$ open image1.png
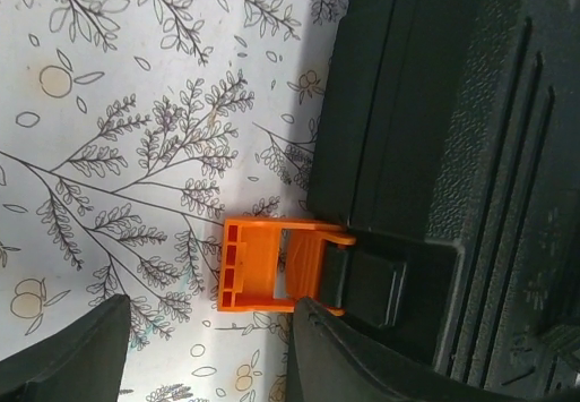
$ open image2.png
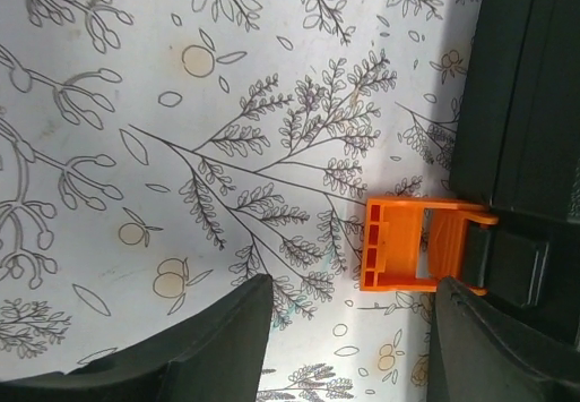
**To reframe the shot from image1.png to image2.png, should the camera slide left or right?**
Left.

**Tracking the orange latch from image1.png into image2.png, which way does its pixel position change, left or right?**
Right.

